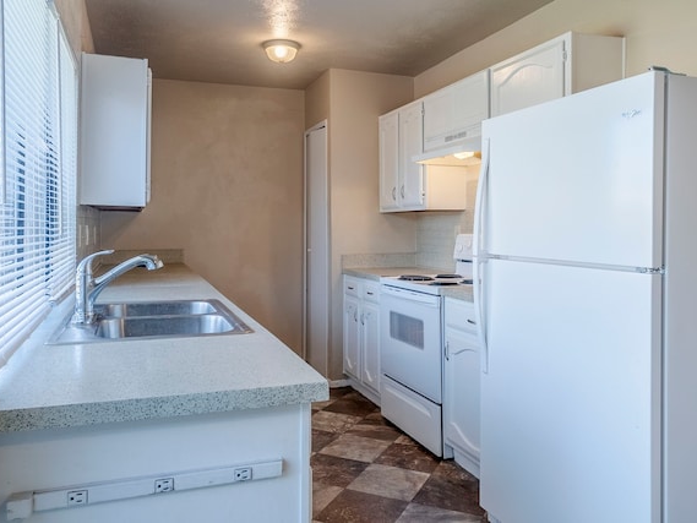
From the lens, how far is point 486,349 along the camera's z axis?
2285 mm

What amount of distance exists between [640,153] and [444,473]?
190 cm

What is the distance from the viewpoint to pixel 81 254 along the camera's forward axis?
312 cm

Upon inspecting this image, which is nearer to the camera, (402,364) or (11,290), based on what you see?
(11,290)

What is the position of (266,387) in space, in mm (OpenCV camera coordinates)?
(-163, 251, 1134)

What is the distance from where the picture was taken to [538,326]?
2008mm

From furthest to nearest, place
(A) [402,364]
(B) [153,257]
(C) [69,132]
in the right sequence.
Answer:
(A) [402,364] > (C) [69,132] > (B) [153,257]

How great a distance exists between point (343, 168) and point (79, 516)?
3570 mm

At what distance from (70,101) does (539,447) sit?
2.42 meters

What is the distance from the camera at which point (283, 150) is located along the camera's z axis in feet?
16.6

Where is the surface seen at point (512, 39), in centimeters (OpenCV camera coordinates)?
(96, -130, 334)

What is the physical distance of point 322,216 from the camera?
4.54 meters

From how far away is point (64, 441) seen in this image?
1.03 m

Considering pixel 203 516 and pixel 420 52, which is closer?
pixel 203 516

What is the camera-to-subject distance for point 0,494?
987 millimetres

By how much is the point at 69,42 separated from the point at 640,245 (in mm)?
2377

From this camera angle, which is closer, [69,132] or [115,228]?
[69,132]

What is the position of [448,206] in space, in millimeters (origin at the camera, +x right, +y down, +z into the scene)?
(676, -371, 3840)

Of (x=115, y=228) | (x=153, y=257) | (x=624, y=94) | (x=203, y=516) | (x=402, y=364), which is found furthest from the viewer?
(x=115, y=228)

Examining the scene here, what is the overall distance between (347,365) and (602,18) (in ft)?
9.40

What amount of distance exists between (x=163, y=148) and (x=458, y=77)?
2440 mm

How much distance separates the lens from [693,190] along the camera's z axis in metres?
1.63

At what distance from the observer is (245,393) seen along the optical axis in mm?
1116
